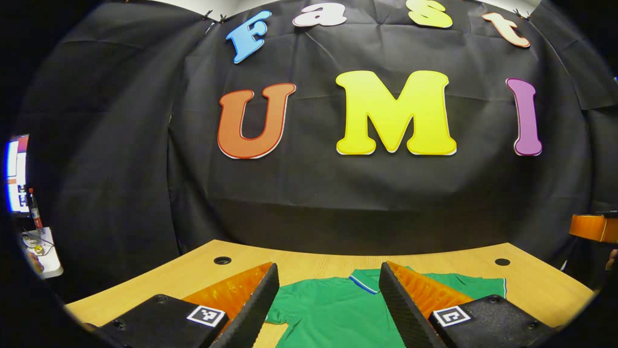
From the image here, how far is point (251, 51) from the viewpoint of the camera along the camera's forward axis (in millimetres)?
610

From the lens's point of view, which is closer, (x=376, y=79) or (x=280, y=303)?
(x=280, y=303)

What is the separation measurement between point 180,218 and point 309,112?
0.73 metres

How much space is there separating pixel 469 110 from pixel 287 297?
737 millimetres

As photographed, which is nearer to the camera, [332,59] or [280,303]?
[280,303]

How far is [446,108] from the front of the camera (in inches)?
16.40

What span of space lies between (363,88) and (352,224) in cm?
45.2

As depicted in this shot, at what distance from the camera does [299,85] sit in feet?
1.84

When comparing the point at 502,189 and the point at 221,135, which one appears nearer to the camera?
the point at 502,189

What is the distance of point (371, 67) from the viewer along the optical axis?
48.4 centimetres

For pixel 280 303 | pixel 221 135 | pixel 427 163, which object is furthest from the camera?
pixel 221 135

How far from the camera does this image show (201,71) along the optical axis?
0.65 m

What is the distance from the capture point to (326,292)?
0.35 meters

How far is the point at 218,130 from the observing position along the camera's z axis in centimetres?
64.1

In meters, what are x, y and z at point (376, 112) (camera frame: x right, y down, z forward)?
(0.184, -0.198, 0.488)

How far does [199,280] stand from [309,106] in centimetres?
64.1

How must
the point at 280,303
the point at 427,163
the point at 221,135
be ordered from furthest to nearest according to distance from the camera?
the point at 221,135 > the point at 427,163 > the point at 280,303

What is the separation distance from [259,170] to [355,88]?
40.7 centimetres

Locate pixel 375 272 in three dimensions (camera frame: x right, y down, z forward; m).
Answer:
(0.160, 0.285, 0.409)

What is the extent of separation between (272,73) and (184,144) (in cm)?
46.5

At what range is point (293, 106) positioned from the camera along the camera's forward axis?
565mm

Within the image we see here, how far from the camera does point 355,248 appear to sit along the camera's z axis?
53.8 centimetres

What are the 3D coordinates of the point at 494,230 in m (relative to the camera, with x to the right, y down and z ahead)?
(0.629, 0.224, 0.403)
